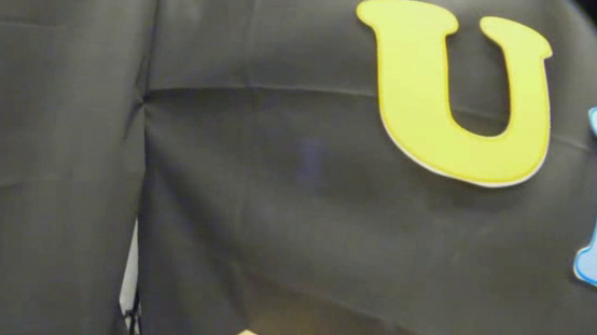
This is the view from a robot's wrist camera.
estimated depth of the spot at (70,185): 485 mm.
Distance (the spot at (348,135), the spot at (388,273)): 230 mm.
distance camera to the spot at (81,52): 484 mm.
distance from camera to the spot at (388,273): 488 mm.
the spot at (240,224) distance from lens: 587 mm.
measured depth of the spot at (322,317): 528 mm.
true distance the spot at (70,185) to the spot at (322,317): 502 mm.
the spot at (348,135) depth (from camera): 510 mm.
